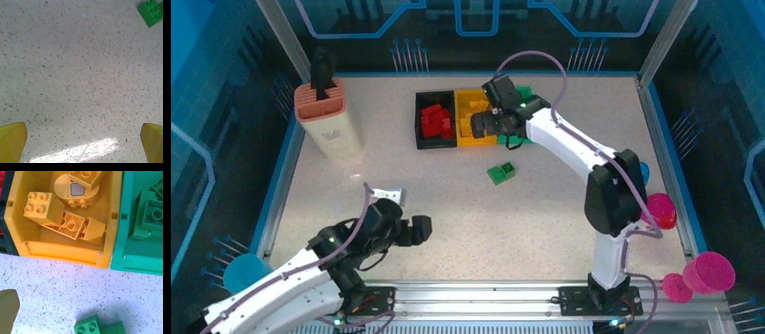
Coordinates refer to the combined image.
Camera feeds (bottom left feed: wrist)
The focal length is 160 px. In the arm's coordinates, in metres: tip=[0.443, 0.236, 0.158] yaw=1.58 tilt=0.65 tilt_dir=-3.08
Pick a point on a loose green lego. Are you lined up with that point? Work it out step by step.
Loose green lego: pixel (96, 326)
Spot straight below the gripper: (100, 280)
Error right in the image ≈ -0.006 m
Error up in the image ≈ -0.057 m
Image right, in the arm's axes = (cos(yaw), sin(yaw)) = (cos(1.58), sin(1.58)) = (-0.009, 1.000)
Image up, in the arm's axes = (-sin(yaw), cos(yaw)) = (-1.000, -0.009)
Move = error right × image right + error up × image up = -0.006 × (-0.009, 1.000) + (-0.057) × (-1.000, -0.009) = (0.057, -0.005) m
Goal = tip + move = (0.443, 0.236) + (0.057, -0.005) = (0.500, 0.231) m
Distance to move = √(0.057² + (-0.005)²) = 0.057 m
Lined up (within 0.02 m)? 0.057 ≥ 0.02, so no
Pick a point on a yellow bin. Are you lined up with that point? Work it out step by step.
Yellow bin: pixel (65, 249)
Spot straight below the gripper: (100, 280)
Error right in the image ≈ -0.042 m
Error up in the image ≈ 0.040 m
Image right, in the arm's axes = (cos(yaw), sin(yaw)) = (cos(1.58), sin(1.58)) = (-0.009, 1.000)
Image up, in the arm's axes = (-sin(yaw), cos(yaw)) = (-1.000, -0.009)
Move = error right × image right + error up × image up = -0.042 × (-0.009, 1.000) + 0.040 × (-1.000, -0.009) = (-0.040, -0.042) m
Goal = tip + move = (0.443, 0.236) + (-0.040, -0.042) = (0.403, 0.194) m
Distance to move = √((-0.040)² + (-0.042)²) = 0.058 m
Lined up (within 0.02 m)? 0.058 ≥ 0.02, so no
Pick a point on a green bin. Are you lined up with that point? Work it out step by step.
Green bin: pixel (158, 265)
Spot straight below the gripper: (100, 280)
Error right in the image ≈ 0.071 m
Error up in the image ≈ 0.020 m
Image right, in the arm's axes = (cos(yaw), sin(yaw)) = (cos(1.58), sin(1.58)) = (-0.009, 1.000)
Image up, in the arm's axes = (-sin(yaw), cos(yaw)) = (-1.000, -0.009)
Move = error right × image right + error up × image up = 0.071 × (-0.009, 1.000) + 0.020 × (-1.000, -0.009) = (-0.021, 0.071) m
Goal = tip + move = (0.443, 0.236) + (-0.021, 0.071) = (0.422, 0.307) m
Distance to move = √((-0.021)² + 0.071²) = 0.074 m
Lined up (within 0.02 m)? 0.074 ≥ 0.02, so no
